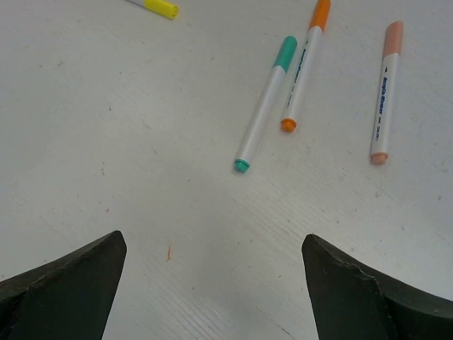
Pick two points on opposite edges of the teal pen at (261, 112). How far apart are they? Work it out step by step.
True size ≈ 12.5 cm
Endpoints: (238, 172), (292, 36)
Size in pixels = sqrt((292 - 238)^2 + (172 - 36)^2) = 146 px
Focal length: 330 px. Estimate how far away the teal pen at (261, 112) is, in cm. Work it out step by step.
Distance = focal length * true size / size in pixels = 330 * 12.5 / 146 = 28.3 cm
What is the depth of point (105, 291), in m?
0.129
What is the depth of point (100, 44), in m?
0.302
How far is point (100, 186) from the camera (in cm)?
28.1
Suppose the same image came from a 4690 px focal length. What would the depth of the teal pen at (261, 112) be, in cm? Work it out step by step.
Distance = focal length * true size / size in pixels = 4690 * 12.5 / 146 = 401.5 cm
